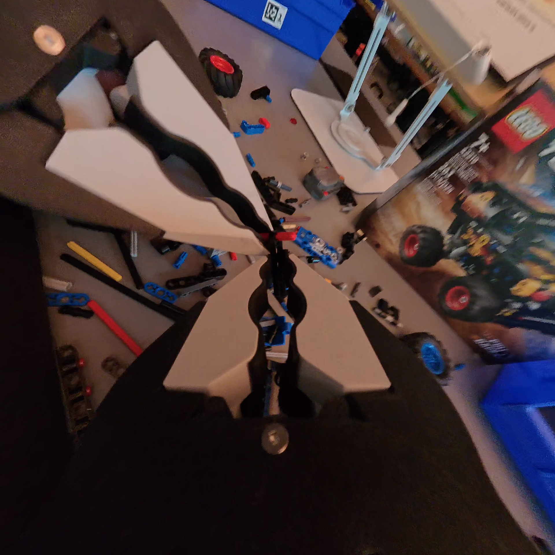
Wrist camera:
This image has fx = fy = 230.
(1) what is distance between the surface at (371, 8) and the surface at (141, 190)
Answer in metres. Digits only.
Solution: 2.347
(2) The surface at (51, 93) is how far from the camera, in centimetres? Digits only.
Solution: 7.5
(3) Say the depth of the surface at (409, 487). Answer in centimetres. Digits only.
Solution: 4.3
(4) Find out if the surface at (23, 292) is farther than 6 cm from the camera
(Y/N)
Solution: Y
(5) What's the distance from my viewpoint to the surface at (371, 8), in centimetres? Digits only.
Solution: 153.0
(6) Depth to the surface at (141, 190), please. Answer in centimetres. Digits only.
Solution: 9.4
